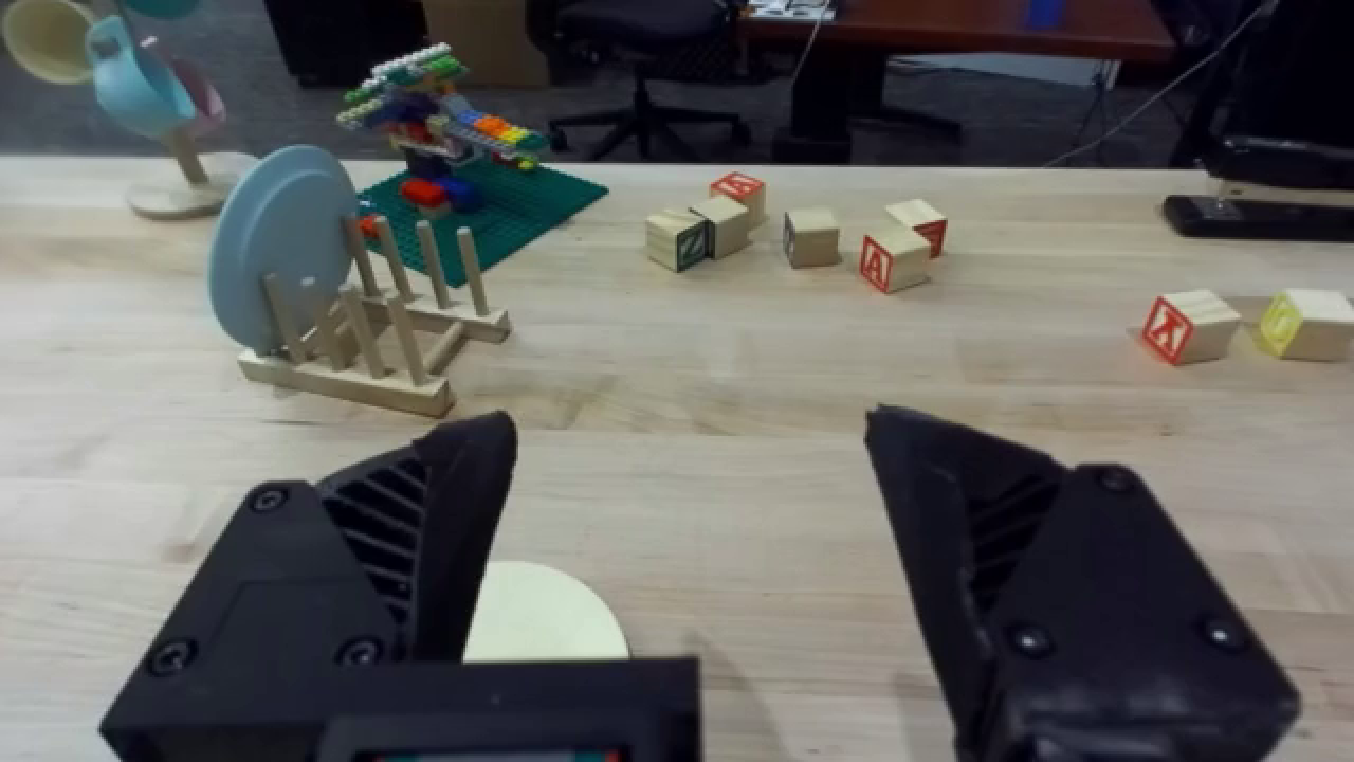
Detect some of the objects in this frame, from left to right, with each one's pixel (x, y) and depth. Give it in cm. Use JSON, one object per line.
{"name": "light blue mug", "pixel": [132, 85], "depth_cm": 51.4}
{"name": "light blue plate", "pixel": [284, 216], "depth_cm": 39.4}
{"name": "wooden mug stand", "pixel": [339, 356], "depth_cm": 42.1}
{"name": "colorful lego structure", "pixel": [481, 172], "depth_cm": 62.5}
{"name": "green lego baseplate", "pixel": [519, 208], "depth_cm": 58.0}
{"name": "cream round plate", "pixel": [525, 612], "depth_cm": 31.6}
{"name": "wooden alphabet block", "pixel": [678, 240], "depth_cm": 50.1}
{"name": "wooden alphabet block", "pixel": [730, 221], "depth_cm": 51.6}
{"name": "wooden alphabet block", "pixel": [745, 189], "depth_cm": 54.1}
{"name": "wooden alphabet block", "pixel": [811, 236], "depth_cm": 50.3}
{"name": "wooden alphabet block", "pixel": [893, 259], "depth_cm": 47.6}
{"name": "wooden alphabet block", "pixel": [917, 214], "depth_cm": 51.0}
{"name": "wooden alphabet block", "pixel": [1181, 327], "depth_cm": 42.5}
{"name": "wooden alphabet block", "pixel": [1297, 324], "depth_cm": 42.3}

